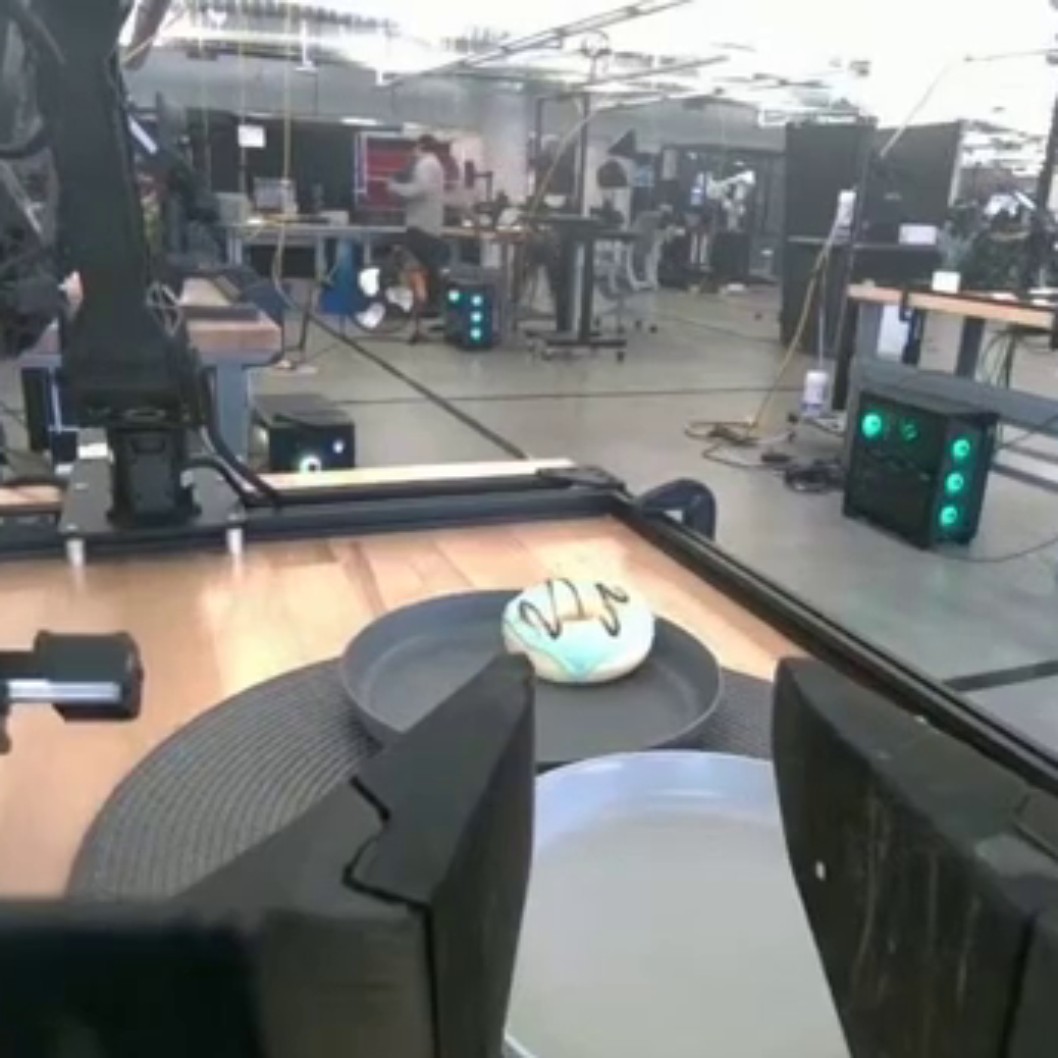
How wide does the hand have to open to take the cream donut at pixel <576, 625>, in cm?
Roughly 8.0cm.
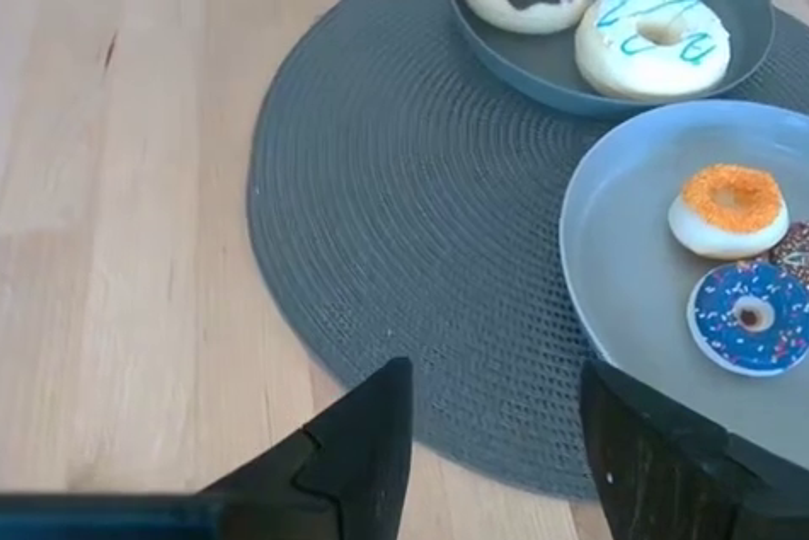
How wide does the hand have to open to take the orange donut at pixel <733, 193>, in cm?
Roughly 4.1cm.
